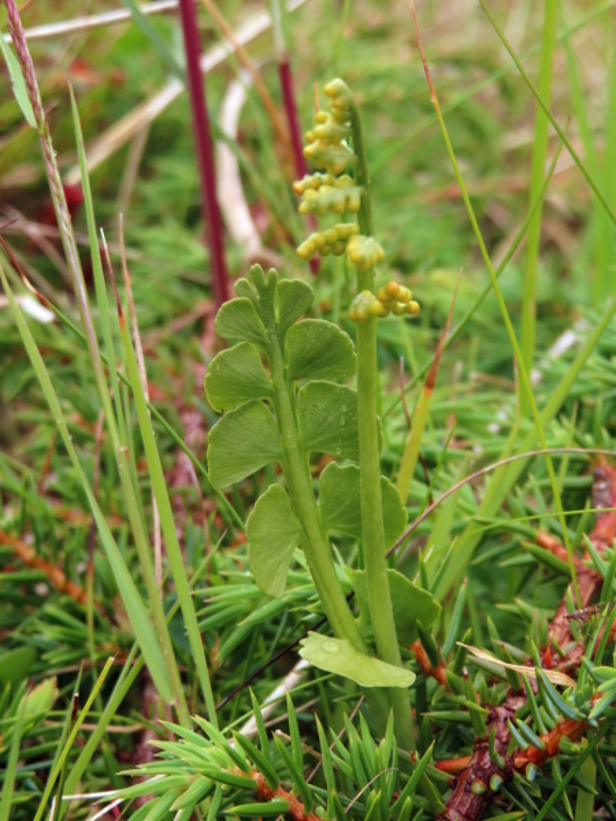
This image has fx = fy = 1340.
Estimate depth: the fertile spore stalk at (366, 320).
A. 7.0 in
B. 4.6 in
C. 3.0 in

A

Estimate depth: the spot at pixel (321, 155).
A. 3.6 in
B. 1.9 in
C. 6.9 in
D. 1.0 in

C

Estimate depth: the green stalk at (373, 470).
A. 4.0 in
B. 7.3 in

B

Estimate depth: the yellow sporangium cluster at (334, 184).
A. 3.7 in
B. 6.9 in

B

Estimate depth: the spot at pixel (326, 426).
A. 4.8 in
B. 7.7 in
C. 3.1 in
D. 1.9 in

B

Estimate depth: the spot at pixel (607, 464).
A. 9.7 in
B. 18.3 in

A

